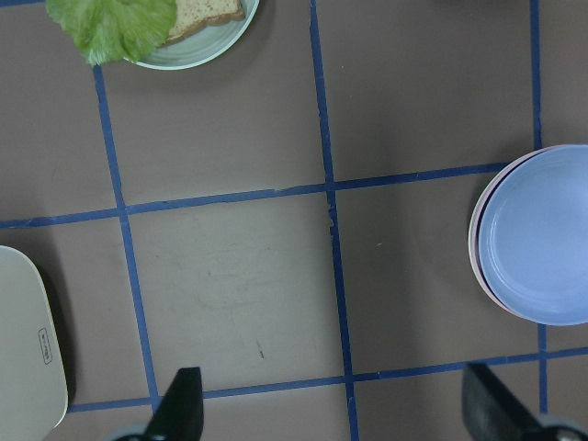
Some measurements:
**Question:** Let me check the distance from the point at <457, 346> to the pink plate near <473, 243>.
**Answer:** 137 millimetres

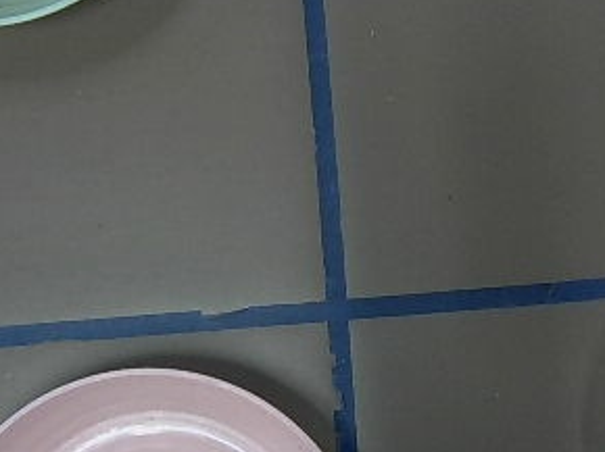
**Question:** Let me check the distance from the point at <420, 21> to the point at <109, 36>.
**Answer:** 151 millimetres

